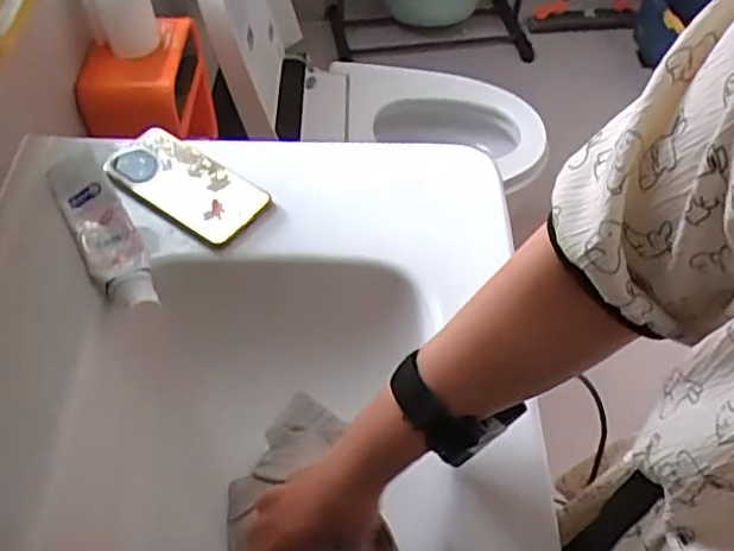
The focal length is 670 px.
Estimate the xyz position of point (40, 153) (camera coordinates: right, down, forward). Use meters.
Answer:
(-0.315, -0.118, 0.646)

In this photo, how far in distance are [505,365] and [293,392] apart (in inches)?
11.72

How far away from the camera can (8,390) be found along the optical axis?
1.928 ft

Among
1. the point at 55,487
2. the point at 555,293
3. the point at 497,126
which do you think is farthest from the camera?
the point at 497,126

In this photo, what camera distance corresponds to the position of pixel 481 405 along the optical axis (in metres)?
0.40

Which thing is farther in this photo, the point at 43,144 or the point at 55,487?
the point at 43,144

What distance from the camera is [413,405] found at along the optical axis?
0.41 m

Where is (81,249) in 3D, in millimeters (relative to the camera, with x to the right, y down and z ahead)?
(-257, -23, 600)

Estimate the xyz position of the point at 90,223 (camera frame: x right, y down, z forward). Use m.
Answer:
(-0.252, -0.047, 0.609)

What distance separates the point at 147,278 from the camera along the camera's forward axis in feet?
1.88

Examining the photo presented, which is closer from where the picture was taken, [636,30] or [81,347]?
[81,347]

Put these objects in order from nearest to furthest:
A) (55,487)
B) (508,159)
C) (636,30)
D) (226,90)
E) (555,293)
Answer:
1. (555,293)
2. (55,487)
3. (226,90)
4. (508,159)
5. (636,30)

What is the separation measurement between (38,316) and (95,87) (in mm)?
337

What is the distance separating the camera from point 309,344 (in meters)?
0.63

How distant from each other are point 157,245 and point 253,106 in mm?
535

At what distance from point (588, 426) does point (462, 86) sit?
869 mm

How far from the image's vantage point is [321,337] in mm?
626

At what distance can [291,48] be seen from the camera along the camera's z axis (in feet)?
4.62

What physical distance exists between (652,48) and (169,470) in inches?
79.12

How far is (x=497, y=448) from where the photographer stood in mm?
470

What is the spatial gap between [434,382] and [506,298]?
6.9 cm

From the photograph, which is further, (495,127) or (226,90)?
(495,127)

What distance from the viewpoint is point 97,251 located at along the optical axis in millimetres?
602
